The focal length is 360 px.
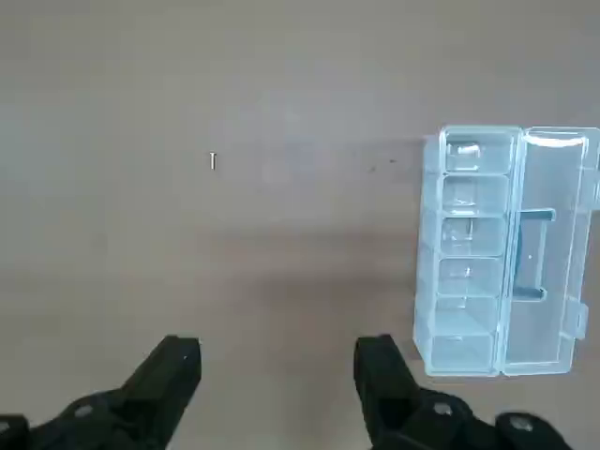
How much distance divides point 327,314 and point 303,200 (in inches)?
7.81

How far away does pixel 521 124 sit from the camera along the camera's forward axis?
565mm

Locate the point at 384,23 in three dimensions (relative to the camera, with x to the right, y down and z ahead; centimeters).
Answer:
(12.4, -31.1, 54.6)

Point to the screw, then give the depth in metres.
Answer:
(213, 161), 0.581 metres

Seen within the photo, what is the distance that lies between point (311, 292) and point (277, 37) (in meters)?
0.408

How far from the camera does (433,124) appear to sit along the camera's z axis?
0.568 meters

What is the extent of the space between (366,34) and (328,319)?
1.505ft

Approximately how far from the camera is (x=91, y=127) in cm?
57.6

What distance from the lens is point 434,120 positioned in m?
0.566

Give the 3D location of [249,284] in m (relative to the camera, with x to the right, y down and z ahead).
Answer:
(-0.089, 0.094, 0.610)

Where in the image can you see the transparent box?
(487, 249)

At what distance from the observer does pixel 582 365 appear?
626 millimetres

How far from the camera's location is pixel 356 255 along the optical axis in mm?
601

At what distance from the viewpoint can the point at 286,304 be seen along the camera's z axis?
61.5 cm

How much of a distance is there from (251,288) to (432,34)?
49.2 centimetres

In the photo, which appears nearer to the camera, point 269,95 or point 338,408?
point 269,95

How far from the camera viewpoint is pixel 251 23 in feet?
1.801
